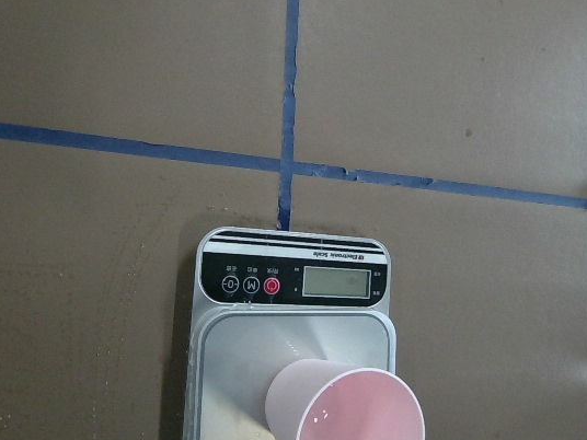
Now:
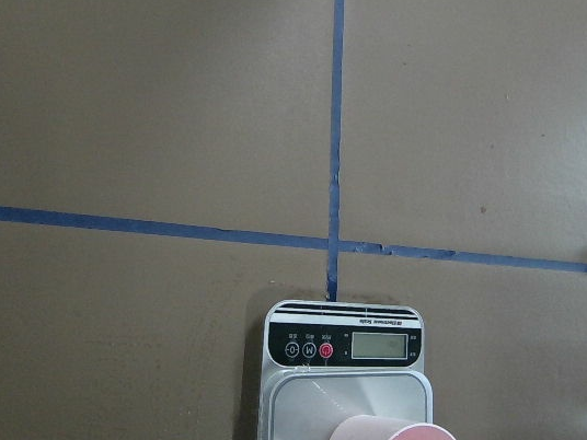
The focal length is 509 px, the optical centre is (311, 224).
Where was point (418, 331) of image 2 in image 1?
[384, 267]
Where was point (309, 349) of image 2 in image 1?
[251, 284]
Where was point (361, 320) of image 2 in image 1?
[316, 252]
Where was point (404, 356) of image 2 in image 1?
[366, 295]
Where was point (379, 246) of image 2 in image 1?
[342, 170]
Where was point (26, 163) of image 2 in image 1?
out of view
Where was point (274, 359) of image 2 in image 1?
[208, 294]
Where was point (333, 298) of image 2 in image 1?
[285, 227]
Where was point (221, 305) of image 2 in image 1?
[148, 232]
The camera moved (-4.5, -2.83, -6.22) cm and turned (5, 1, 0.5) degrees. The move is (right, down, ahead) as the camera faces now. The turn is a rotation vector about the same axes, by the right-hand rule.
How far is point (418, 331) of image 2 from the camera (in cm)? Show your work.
Same point in image 1: (384, 267)
Lens distortion: small
Without the rotation = (384, 267) rotated by (-5, -1, -0.5) degrees = (376, 311)
Disparity in x = 376 - 418 = -42 px
Pixels from centre = 376 - 311 = 65 px
Depth = (focal length * move right - pixels from centre * move ahead) / disparity = (509 * (-4.5) - 65 * (-6.22)) / (-42) = (-2290.5 - (-404.3)) / (-42) = -1886.2 / (-42) = 44.9 cm
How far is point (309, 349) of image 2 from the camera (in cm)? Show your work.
Same point in image 1: (251, 284)
Lens distortion: small
Without the rotation = (251, 284) rotated by (-5, -1, -0.5) degrees = (242, 330)
Disparity in x = 242 - 309 = -67 px
Pixels from centre = 242 - 311 = -69 px
Depth = (focal length * move right - pixels from centre * move ahead) / disparity = (509 * (-4.5) - (-69) * (-6.22)) / (-67) = (-2290.5 - 429.18) / (-67) = -2719.68 / (-67) = 40.6 cm
